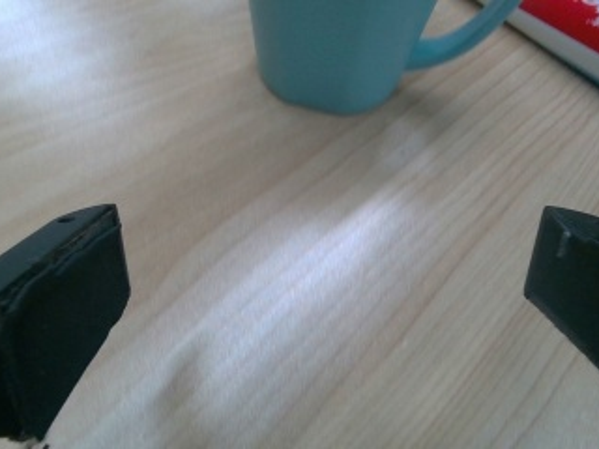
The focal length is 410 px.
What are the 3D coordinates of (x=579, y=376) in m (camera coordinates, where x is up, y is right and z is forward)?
(-0.051, 0.093, 0.133)

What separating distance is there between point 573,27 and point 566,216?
0.19 m

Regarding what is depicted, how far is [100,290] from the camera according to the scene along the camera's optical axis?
7.4 cm

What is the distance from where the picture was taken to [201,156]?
17.3 cm

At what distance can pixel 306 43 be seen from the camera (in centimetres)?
15.8

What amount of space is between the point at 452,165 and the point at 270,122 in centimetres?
8.3

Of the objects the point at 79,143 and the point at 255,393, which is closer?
the point at 255,393

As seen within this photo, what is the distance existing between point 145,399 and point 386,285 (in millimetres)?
88

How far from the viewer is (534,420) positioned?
0.12 m

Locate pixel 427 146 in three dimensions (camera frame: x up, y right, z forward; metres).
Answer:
(0.035, 0.058, 0.183)

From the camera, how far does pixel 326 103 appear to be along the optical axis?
18.5 centimetres

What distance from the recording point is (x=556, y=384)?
13.1cm

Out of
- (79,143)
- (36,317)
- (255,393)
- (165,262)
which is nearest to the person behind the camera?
(36,317)

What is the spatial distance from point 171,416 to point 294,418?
37 millimetres

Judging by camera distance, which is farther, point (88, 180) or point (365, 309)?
point (88, 180)

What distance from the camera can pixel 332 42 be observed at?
15.5 cm

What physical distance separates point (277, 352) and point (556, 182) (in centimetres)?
14.2

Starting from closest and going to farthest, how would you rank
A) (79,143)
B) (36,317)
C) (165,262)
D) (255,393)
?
(36,317)
(255,393)
(165,262)
(79,143)

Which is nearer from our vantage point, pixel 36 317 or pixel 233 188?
pixel 36 317

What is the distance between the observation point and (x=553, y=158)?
0.607 feet

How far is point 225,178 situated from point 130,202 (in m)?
0.04

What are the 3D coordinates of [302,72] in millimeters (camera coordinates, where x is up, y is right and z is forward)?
(65, 1, 171)

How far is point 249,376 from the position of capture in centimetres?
12.7
